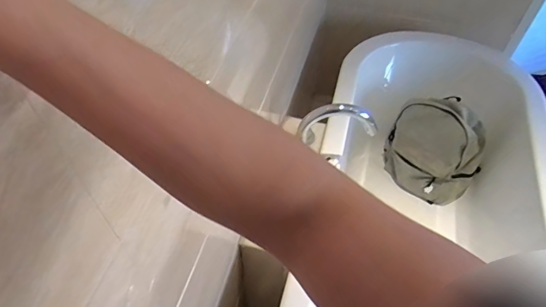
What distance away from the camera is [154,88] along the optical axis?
0.205 meters

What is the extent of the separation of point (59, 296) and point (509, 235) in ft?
5.363

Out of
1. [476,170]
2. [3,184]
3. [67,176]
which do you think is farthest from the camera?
[476,170]

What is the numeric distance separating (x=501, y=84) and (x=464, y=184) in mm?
443

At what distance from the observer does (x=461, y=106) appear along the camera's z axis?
4.270 ft

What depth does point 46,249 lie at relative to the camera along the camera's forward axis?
323mm

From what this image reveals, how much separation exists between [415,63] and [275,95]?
1.937ft

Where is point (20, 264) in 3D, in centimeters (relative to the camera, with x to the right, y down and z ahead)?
(-19.2, 8.4, 29.9)

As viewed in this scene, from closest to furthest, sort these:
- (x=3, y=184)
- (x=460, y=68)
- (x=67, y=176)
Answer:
(x=3, y=184), (x=67, y=176), (x=460, y=68)

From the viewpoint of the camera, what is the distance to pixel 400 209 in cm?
154.6

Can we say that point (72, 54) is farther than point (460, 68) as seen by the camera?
No

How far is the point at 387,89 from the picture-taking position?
156.2 centimetres

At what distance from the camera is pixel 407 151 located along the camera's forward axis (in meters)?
1.518

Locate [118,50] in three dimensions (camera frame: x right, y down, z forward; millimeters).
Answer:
(-79, -52, 200)

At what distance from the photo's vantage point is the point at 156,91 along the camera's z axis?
0.672ft

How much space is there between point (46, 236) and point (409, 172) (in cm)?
136.2

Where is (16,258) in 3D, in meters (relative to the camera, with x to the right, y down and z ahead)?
(-0.191, 0.078, 0.294)

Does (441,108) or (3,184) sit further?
(441,108)

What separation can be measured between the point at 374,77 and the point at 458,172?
47.6 cm

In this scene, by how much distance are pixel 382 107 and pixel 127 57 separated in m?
1.527

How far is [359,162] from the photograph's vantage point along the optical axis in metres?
1.616

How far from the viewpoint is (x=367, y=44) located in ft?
4.815
